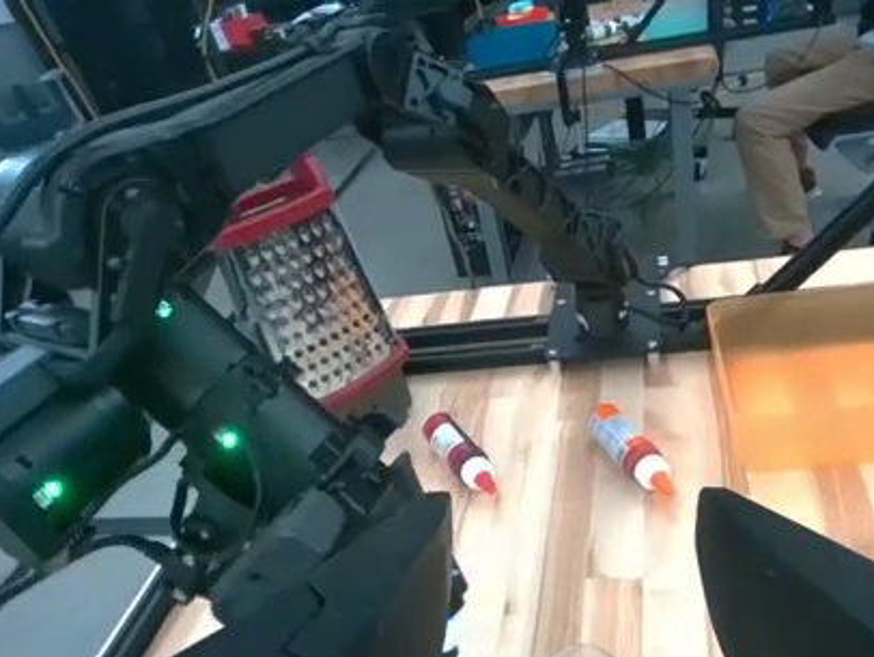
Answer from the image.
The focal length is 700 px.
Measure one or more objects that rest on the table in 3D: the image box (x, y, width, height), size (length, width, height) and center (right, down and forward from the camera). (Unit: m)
white bottle with orange cap: [590, 403, 86, 92]; [0.111, 0.033, 0.034]; [0.172, 0.112, 0.609] m

